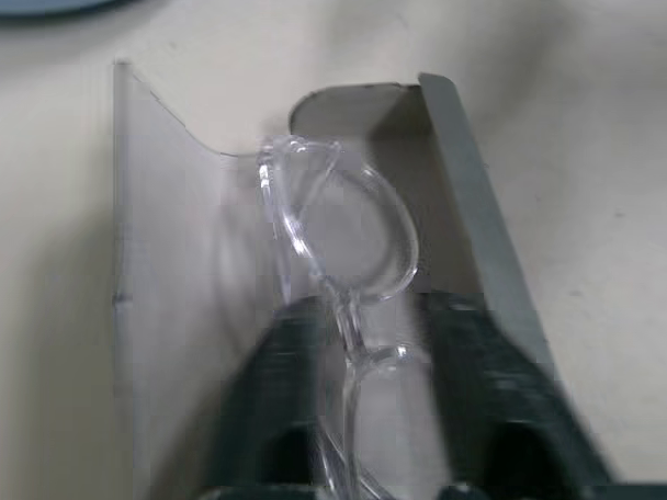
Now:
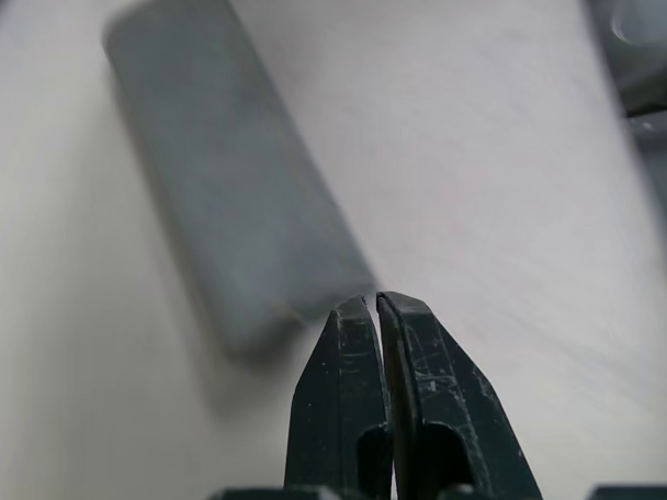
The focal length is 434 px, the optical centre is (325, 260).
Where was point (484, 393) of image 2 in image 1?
on the gripper
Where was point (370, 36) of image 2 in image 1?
[644, 236]
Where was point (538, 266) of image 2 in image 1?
out of view
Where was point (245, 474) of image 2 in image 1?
out of view
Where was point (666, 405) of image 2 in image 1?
out of view
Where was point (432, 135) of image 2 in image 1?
out of view
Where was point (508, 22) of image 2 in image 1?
out of view
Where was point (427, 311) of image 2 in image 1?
on the gripper
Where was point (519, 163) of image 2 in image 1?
out of view
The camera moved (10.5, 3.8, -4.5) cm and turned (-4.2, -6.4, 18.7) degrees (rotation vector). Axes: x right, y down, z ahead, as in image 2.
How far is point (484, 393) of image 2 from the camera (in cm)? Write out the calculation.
Match in image 1: it moves with the camera, so can't triangulate
Depth ≈ 6.5 cm
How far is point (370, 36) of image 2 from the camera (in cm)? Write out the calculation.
Match in image 1: (644, 236)
Lens distortion: small
Without the rotation = (644, 236) rotated by (4.2, 6.4, -18.7) degrees = (697, 79)
Parallax in x = 697 - 370 = 327 px
Pixels from centre = 697 - 325 = 372 px
Depth = (focal length · move right - pixels from centre · move ahead) / parallax = (434 · 10.5 - 372 · (-4.5)) / 327 = (4557 - (-1674)) / 327 = 6231 / 327 = 19.1 cm
